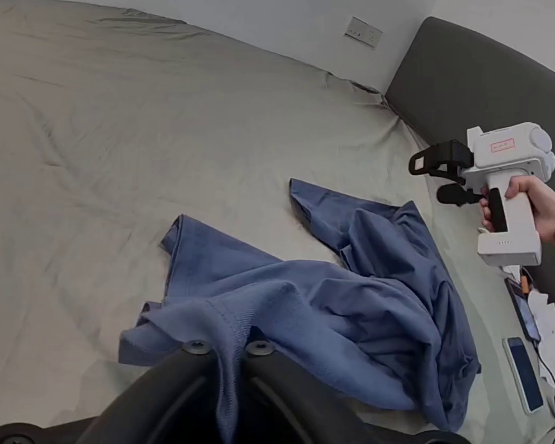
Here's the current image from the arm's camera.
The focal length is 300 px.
- what is distance of the spot at pixel (329, 10) to the camera
Use centimetres.
- 110.7 centimeters
- How do the spot at pixel (232, 76) and the spot at pixel (38, 137) compare, which is closer to the camera?
- the spot at pixel (38, 137)
- Give the depth of the spot at pixel (222, 197) relative to the camera. Use centimetres.
- 37.6 centimeters
- What's the z-distance of the spot at pixel (381, 18) from the camera (centimetres)?
- 114.9 centimeters
- If I'm looking through this camera, how far away is the spot at pixel (357, 97) (centimetres)?
- 113.1 centimeters
- From the camera, how far is the spot at pixel (155, 163) (centimetres)?
- 36.5 centimeters
- I need the actual distance from the spot at pixel (155, 163) to the spot at pixel (381, 18), not the on-screen one. Use centimetres.
- 134.2 centimeters
